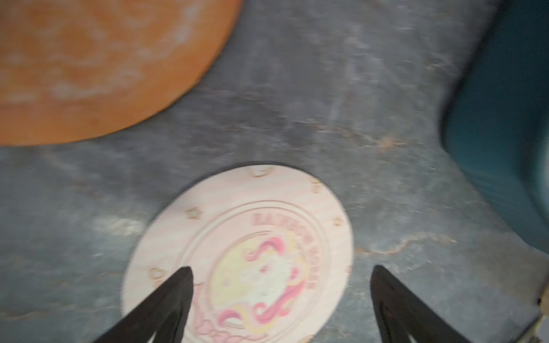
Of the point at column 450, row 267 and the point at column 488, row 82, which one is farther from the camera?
point at column 450, row 267
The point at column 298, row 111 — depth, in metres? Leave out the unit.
0.141
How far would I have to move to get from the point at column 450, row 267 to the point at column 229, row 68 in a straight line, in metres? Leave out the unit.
0.355
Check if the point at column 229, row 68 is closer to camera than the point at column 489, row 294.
Yes
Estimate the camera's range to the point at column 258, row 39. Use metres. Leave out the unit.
0.121
